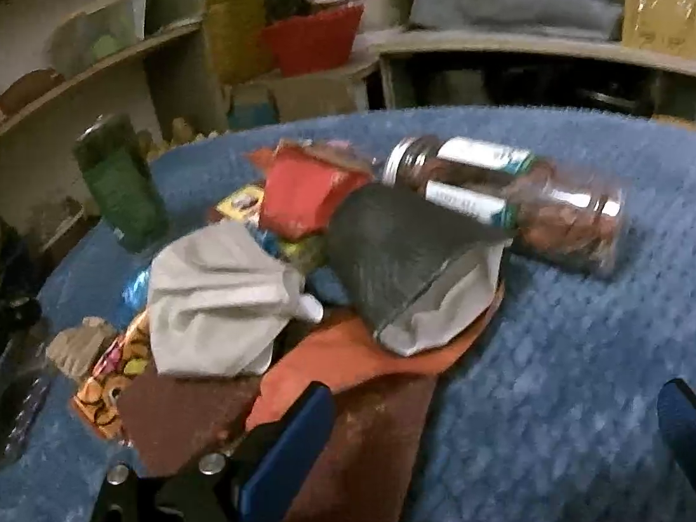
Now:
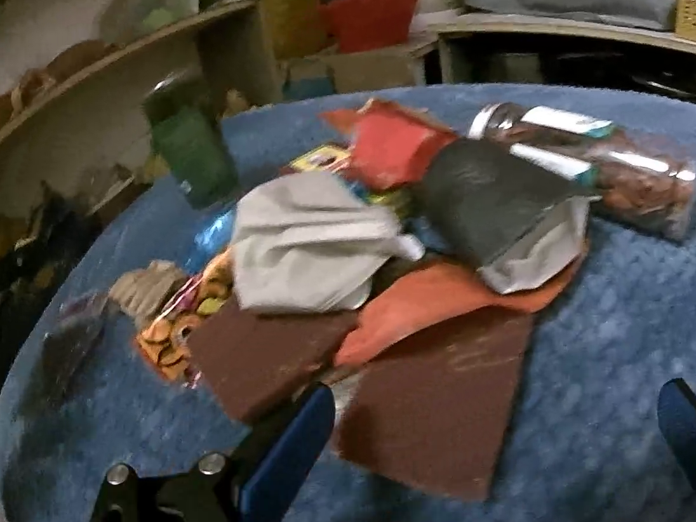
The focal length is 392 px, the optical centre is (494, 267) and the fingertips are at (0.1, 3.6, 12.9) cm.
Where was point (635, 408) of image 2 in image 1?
[549, 471]
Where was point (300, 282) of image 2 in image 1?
[207, 348]
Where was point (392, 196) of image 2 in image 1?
[304, 244]
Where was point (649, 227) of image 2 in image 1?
[574, 265]
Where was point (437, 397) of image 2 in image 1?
[337, 469]
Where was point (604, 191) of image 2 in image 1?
[521, 230]
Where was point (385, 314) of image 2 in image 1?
[282, 384]
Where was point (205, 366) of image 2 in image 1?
[133, 428]
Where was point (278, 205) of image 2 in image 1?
[187, 265]
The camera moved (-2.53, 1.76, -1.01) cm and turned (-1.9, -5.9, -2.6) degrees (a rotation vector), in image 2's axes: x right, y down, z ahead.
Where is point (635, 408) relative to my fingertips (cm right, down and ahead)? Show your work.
Match in image 1: (549, 471)
Lens distortion: too large to triangulate
Depth ~ 13.9 cm
Right of the camera ~ 5.5 cm
Down from the camera ~ 5.5 cm
Offset = (right, down, depth) - fingertips = (5.5, 5.5, 13.9) - (0.1, 3.6, 12.9) = (5.4, 1.9, 1.0) cm
Between the fingers? no
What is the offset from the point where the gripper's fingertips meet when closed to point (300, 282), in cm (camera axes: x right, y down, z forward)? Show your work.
Match in image 1: (207, 348)
Lens distortion: too large to triangulate
Depth ~ 15.3 cm
Right of the camera ~ -8.3 cm
Down from the camera ~ 0.6 cm
Offset = (right, down, depth) - fingertips = (-8.3, 0.6, 15.3) - (0.1, 3.6, 12.9) = (-8.4, -3.0, 2.4) cm
Between the fingers? no
